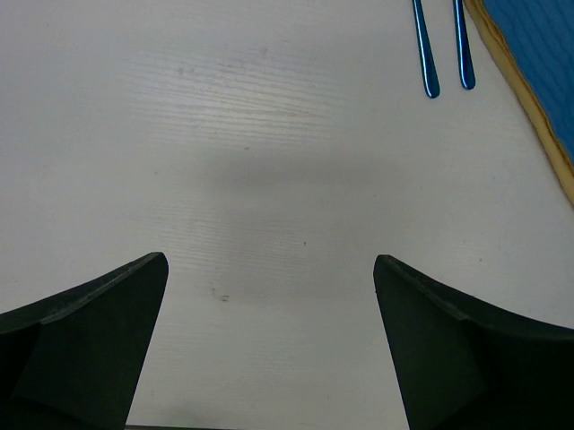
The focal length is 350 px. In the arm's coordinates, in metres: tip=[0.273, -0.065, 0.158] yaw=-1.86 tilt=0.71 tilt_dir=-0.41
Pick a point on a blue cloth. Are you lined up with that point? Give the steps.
Blue cloth: at (536, 27)
Spot straight below the gripper: (258, 209)
Gap right in the image ~ 0.215 m
Gap up in the image ~ 0.144 m
Image right, in the arm's axes = (cos(yaw), sin(yaw)) = (cos(-1.86), sin(-1.86)) = (-0.285, -0.958)
Image up, in the arm's axes = (-sin(yaw), cos(yaw)) = (0.958, -0.285)
Move = gap right * image right + gap up * image up = 0.215 * (-0.285, -0.958) + 0.144 * (0.958, -0.285) = (0.077, -0.247) m
Goal = tip + move = (0.273, -0.065) + (0.077, -0.247) = (0.350, -0.312) m
Length of the move = sqrt(0.077**2 + (-0.247)**2) = 0.259 m
Lined up (within 0.02 m)? 0.259 >= 0.02, so no
